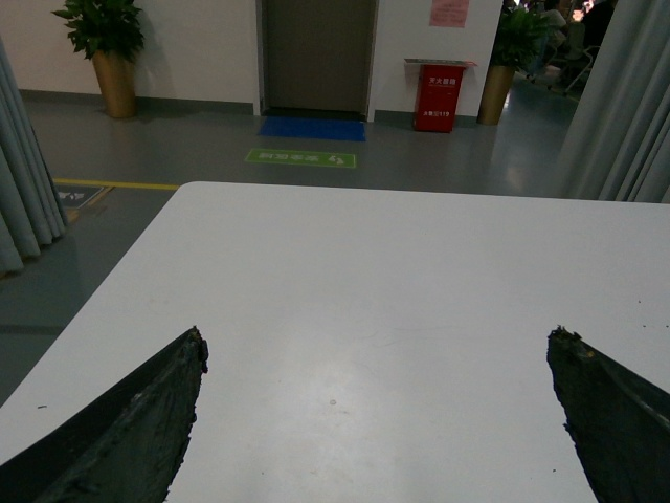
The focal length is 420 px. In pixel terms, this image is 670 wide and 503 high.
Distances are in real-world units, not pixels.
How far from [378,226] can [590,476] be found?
0.53m

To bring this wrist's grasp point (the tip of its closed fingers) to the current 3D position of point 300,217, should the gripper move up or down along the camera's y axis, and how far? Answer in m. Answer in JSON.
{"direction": "up", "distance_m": 0.082}

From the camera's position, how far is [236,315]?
16.59 inches

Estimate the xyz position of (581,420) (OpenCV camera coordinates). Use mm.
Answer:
(52, 34, 87)

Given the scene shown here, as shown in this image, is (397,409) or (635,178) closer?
(397,409)

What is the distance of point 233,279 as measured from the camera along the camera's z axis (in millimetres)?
479

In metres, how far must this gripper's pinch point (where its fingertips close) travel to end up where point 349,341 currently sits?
0.30

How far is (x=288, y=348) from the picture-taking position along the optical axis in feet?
1.25

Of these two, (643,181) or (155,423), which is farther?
(643,181)

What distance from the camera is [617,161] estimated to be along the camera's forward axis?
1.40m

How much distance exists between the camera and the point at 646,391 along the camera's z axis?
3.01 inches

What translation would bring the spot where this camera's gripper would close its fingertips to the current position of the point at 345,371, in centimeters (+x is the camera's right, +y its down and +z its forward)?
(0.1, 7.6, 25.8)

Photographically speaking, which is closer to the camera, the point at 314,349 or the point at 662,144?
the point at 314,349

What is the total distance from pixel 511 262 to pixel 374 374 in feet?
0.94

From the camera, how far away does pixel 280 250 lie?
0.54 metres

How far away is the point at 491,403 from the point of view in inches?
13.17

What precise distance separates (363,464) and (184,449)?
22.3 cm

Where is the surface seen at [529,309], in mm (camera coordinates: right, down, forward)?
(212, 56, 454)

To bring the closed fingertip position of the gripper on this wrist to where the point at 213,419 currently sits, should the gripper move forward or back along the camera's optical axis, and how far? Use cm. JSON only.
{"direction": "forward", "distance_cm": 20.8}

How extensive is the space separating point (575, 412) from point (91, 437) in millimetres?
93

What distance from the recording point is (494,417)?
1.060 feet

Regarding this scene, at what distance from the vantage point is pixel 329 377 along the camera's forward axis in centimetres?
35.2

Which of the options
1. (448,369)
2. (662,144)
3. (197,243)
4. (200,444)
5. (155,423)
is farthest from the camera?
(662,144)

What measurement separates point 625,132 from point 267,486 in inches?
64.38

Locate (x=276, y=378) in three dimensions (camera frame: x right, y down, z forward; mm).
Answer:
(-48, 101, 348)

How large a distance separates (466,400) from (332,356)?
0.12m

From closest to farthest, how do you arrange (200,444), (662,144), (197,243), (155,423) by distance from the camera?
(155,423)
(200,444)
(197,243)
(662,144)
